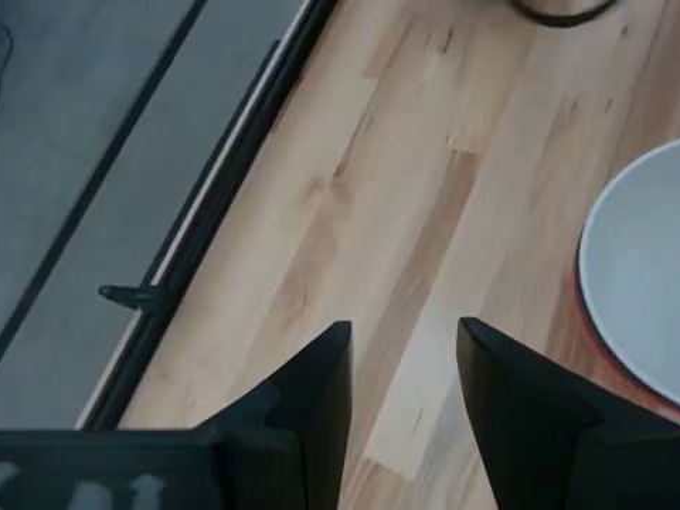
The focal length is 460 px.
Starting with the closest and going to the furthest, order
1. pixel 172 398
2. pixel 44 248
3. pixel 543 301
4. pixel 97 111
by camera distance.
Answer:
pixel 543 301
pixel 172 398
pixel 44 248
pixel 97 111

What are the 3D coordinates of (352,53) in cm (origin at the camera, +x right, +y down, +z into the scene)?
(1.3, -21.5, 49.0)

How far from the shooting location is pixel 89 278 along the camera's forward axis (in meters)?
1.713

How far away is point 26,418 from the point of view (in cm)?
160.7

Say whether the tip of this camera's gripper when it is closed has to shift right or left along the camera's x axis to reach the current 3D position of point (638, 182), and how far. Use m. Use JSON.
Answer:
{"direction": "right", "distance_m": 0.156}

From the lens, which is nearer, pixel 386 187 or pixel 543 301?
pixel 543 301

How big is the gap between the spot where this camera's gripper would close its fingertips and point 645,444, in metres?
0.066

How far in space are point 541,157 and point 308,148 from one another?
0.222 m

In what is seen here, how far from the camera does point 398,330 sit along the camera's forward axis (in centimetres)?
37.4

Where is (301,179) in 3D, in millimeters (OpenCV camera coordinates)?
(-38, -75, 458)

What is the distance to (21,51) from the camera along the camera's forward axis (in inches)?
93.47

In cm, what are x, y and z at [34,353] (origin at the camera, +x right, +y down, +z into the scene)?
(-110.5, 35.7, 169.3)

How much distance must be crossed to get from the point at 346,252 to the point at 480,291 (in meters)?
0.123

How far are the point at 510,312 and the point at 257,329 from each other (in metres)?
0.220

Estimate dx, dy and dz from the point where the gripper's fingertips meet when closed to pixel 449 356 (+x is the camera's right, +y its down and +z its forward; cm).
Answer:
(7.1, 5.9, 24.5)

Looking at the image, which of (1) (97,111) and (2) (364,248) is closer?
(2) (364,248)

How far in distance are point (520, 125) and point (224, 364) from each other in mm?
339

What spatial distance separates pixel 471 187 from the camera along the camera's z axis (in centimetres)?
39.4

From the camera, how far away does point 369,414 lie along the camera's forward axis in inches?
14.19

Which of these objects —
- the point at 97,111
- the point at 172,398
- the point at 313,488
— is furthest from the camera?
the point at 97,111

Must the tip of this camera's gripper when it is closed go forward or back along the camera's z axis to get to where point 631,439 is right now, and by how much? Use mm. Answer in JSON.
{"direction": "back", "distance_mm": 61}

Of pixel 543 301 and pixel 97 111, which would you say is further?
pixel 97 111

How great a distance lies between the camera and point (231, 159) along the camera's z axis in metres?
0.476

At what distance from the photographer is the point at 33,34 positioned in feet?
7.861

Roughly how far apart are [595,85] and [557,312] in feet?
0.668

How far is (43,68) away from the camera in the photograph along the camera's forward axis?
226.7cm

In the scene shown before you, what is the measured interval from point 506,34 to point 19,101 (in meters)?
2.530
